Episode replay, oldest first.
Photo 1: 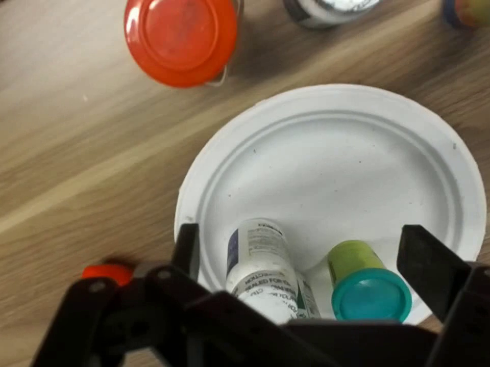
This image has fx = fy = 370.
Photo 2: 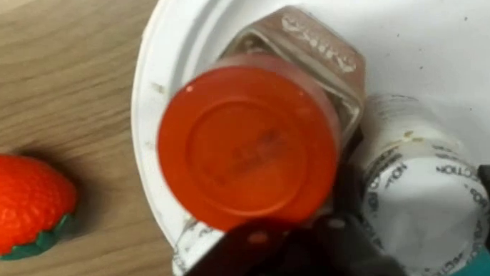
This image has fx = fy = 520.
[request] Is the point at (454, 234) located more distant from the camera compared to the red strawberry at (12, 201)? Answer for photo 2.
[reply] no
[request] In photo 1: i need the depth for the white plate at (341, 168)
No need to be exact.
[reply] roughly 11in
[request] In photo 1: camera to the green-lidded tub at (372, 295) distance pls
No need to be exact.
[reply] roughly 10in
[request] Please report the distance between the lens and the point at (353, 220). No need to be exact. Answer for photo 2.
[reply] roughly 5in
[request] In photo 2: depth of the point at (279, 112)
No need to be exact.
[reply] roughly 5in
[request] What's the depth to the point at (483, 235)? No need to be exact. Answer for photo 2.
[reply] roughly 6in
